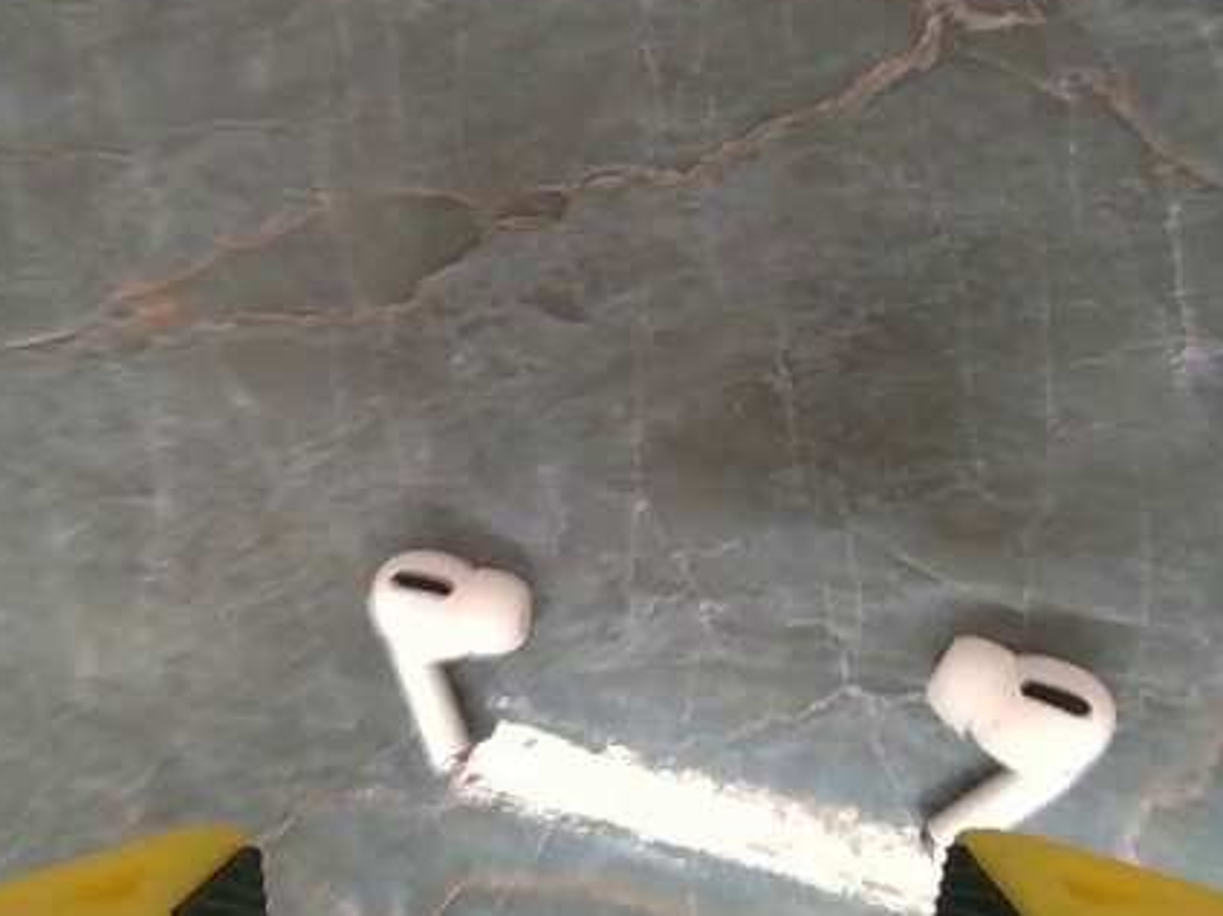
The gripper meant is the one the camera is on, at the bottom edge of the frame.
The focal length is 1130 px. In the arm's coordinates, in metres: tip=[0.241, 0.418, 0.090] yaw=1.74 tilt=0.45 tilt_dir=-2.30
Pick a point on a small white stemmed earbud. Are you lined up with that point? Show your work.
Small white stemmed earbud: at (440, 611)
Where the gripper would land: (741, 653)
Offset right in the picture ~ -0.040 m
Offset up in the picture ~ 0.007 m
Picture right, in the arm's axes = (cos(yaw), sin(yaw)) = (cos(1.74), sin(1.74)) = (-0.168, 0.986)
Picture up, in the arm's axes = (-sin(yaw), cos(yaw)) = (-0.986, -0.168)
Move = offset right * picture right + offset up * picture up = -0.040 * (-0.168, 0.986) + 0.007 * (-0.986, -0.168) = (0.000, -0.041) m
Target = tip + move = (0.241, 0.418) + (0.000, -0.041) = (0.241, 0.377) m
Length of the move = sqrt(0.000**2 + (-0.041)**2) = 0.041 m
Lined up (within 0.02 m)? 0.041 >= 0.02, so no
